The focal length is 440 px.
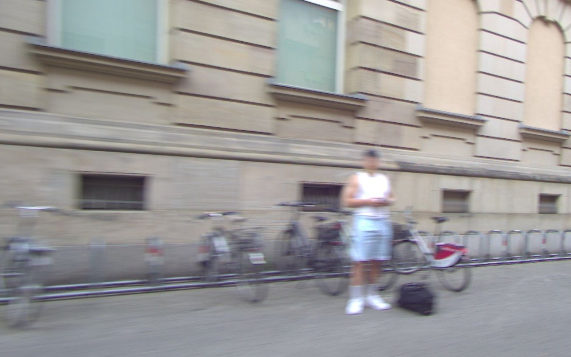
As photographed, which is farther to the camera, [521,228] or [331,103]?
[521,228]

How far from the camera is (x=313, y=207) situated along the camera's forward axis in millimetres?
7808

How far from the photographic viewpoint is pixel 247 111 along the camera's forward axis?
735cm

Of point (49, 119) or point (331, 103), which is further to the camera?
point (331, 103)

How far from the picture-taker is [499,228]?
8846 millimetres

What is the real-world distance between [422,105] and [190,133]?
5.00 meters

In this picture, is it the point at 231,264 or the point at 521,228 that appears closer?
the point at 231,264

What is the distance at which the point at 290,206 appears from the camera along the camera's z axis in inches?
287

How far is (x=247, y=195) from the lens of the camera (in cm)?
707

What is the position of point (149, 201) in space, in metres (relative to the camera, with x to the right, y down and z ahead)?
(-1.93, 0.32, 6.40)

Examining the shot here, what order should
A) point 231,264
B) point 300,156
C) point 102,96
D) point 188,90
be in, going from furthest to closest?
point 300,156 > point 188,90 > point 102,96 > point 231,264

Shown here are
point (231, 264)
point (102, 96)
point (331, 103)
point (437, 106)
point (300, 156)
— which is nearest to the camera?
point (231, 264)

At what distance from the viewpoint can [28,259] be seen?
441 cm

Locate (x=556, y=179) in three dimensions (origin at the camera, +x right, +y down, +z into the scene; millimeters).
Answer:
(7061, 28, 10895)

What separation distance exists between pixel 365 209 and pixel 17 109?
460cm

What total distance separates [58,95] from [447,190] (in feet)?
24.4

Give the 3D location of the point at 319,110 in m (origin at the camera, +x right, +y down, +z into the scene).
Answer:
(0.62, -1.17, 7.98)

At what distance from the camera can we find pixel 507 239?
992 centimetres

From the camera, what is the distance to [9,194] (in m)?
5.69

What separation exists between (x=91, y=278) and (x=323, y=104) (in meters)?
4.66

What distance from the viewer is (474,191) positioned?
31.0ft

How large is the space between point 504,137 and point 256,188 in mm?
6699

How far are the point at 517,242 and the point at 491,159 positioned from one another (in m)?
2.05
